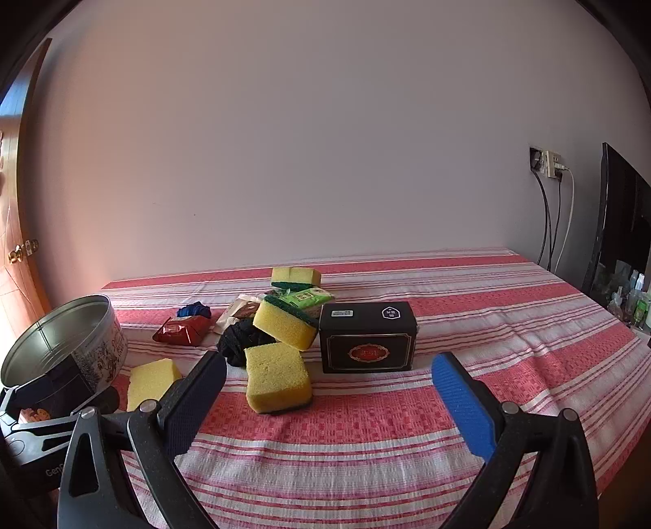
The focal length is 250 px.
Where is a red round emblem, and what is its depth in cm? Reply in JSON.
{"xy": [369, 351], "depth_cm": 19.7}
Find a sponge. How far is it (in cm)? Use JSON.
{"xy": [279, 381], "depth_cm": 17.3}
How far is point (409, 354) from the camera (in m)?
0.20
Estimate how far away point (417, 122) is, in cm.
39.1
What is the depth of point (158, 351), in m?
0.24
